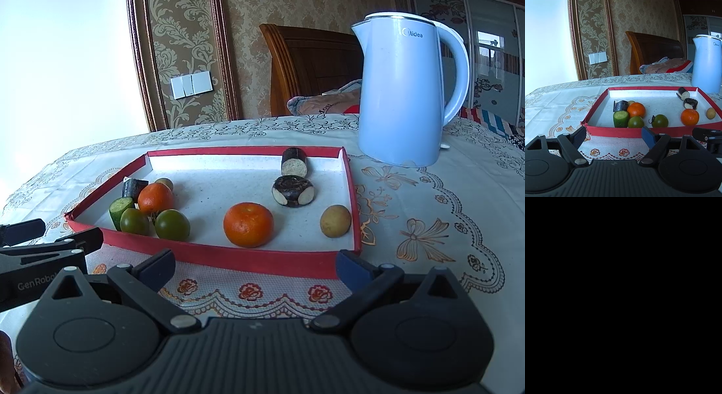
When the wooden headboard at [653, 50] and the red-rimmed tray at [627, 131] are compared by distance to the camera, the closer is the red-rimmed tray.
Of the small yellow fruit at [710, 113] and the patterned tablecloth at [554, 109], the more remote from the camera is the patterned tablecloth.
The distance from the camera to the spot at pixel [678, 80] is 50.7 cm.
